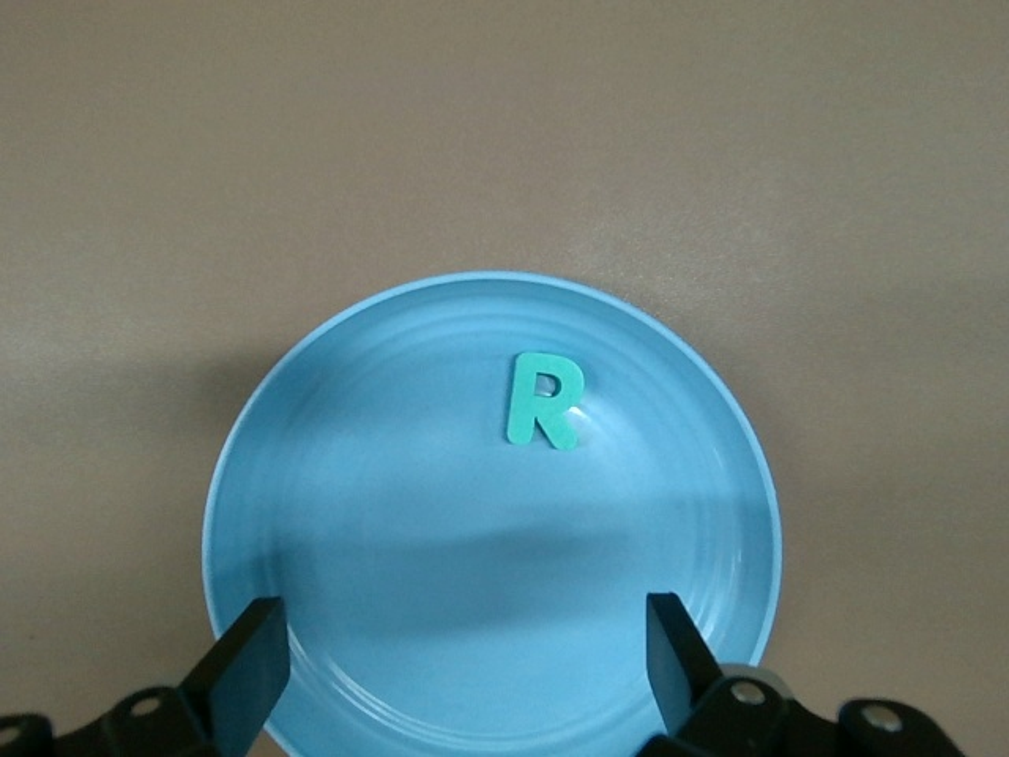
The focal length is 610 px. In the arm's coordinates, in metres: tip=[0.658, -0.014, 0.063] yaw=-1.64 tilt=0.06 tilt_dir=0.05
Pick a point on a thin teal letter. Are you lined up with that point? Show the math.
Thin teal letter: at (530, 409)
Going straight down, the gripper lands at: (478, 532)
Offset right in the image: about 0.019 m
Offset up in the image: about 0.046 m
Image right, in the arm's axes = (cos(yaw), sin(yaw)) = (cos(-1.64), sin(-1.64)) = (-0.069, -0.998)
Image up, in the arm's axes = (-sin(yaw), cos(yaw)) = (0.998, -0.069)
Move = offset right * image right + offset up * image up = 0.019 * (-0.069, -0.998) + 0.046 * (0.998, -0.069) = (0.045, -0.022) m
Goal = tip + move = (0.658, -0.014) + (0.045, -0.022) = (0.703, -0.036) m
Length of the move = sqrt(0.045^2 + (-0.022)^2) = 0.050 m
Lined up (within 0.02 m)? 0.050 >= 0.02, so no
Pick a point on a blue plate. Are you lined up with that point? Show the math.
Blue plate: at (464, 563)
Going straight down, the gripper lands at: (478, 532)
Offset right in the image: about -0.006 m
Offset up in the image: about -0.012 m
Image right, in the arm's axes = (cos(yaw), sin(yaw)) = (cos(-1.64), sin(-1.64)) = (-0.069, -0.998)
Image up, in the arm's axes = (-sin(yaw), cos(yaw)) = (0.998, -0.069)
Move = offset right * image right + offset up * image up = -0.006 * (-0.069, -0.998) + (-0.012) * (0.998, -0.069) = (-0.012, 0.007) m
Goal = tip + move = (0.658, -0.014) + (-0.012, 0.007) = (0.646, -0.007) m
Length of the move = sqrt((-0.012)^2 + 0.007^2) = 0.014 m
Lined up (within 0.02 m)? 0.014 < 0.02, so yes
